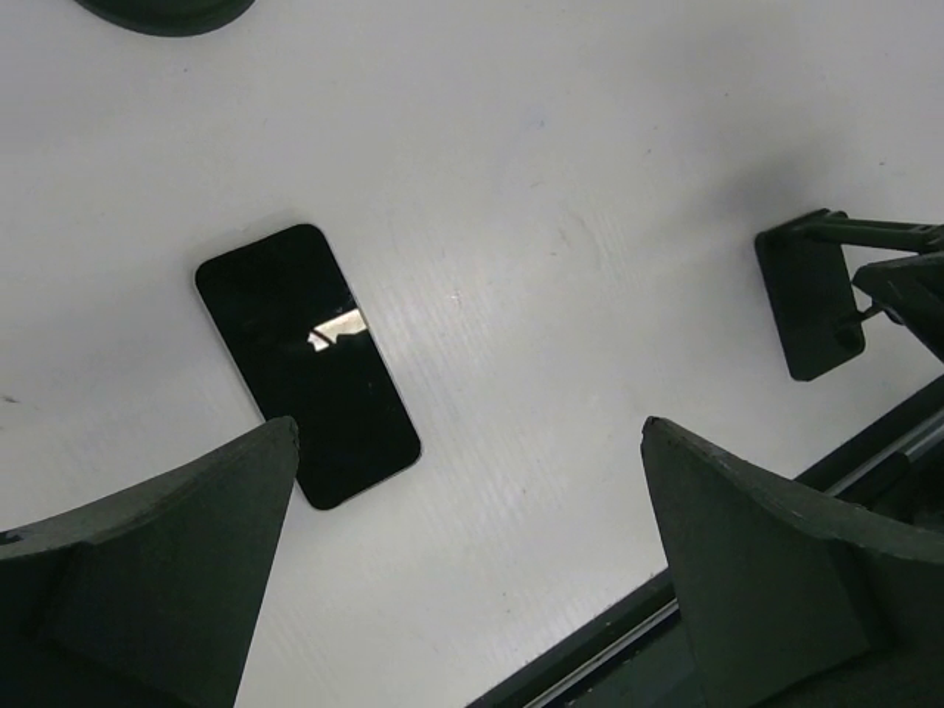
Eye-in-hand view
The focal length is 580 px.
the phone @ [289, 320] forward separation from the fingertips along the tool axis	12.9 centimeters
